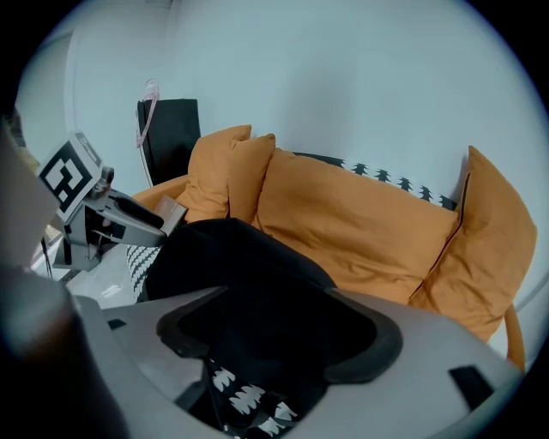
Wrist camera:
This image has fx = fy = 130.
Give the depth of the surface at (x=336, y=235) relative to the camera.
0.241 m

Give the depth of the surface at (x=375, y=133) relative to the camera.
0.265 m

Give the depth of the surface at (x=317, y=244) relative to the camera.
0.268 m

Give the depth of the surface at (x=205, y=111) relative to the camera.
0.603 m

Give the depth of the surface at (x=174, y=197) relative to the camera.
0.595 m

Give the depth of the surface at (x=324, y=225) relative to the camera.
0.254 m

